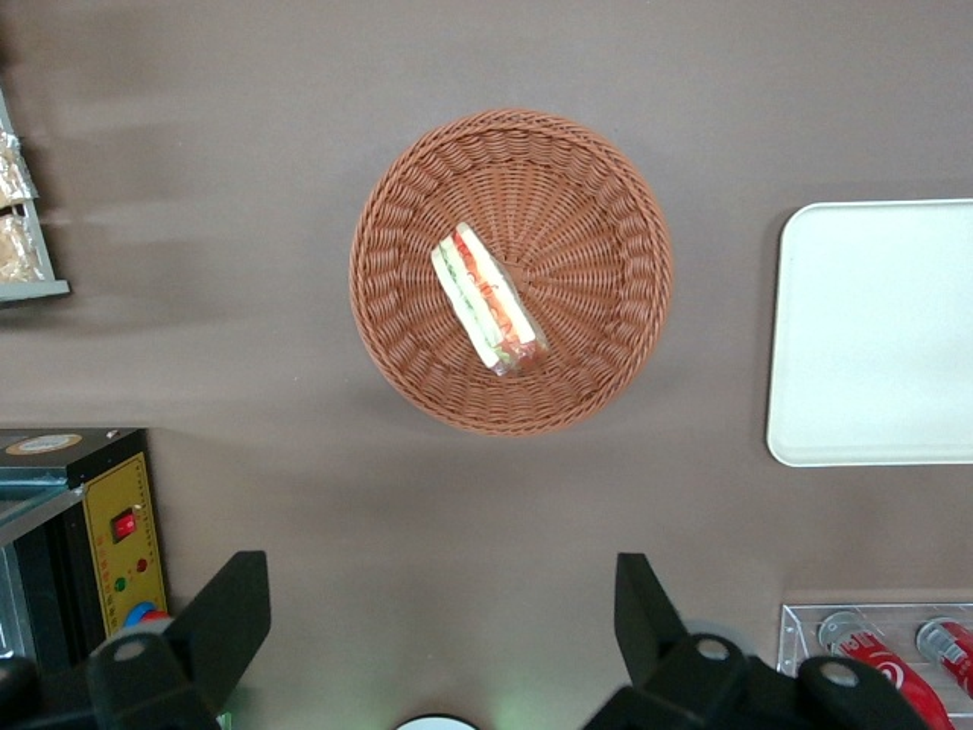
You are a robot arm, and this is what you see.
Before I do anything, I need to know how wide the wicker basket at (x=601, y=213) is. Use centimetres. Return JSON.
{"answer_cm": 29.0}

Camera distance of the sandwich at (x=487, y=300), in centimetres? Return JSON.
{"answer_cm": 49.8}

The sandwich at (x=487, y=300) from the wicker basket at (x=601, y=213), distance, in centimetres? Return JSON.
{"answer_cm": 15.4}

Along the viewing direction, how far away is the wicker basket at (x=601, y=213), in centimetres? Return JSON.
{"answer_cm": 56.0}

